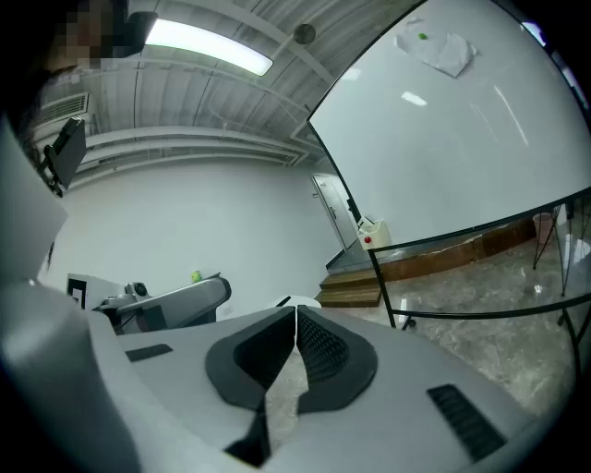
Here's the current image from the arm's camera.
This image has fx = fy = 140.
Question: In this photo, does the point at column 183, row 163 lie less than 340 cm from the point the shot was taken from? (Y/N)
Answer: Y

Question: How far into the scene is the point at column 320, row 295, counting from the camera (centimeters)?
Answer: 209.5

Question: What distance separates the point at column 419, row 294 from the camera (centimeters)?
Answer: 124.3

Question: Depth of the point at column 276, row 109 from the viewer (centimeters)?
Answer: 170.8

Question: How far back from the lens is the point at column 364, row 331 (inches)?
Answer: 2.5

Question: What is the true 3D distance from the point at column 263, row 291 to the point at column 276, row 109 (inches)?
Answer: 105.2

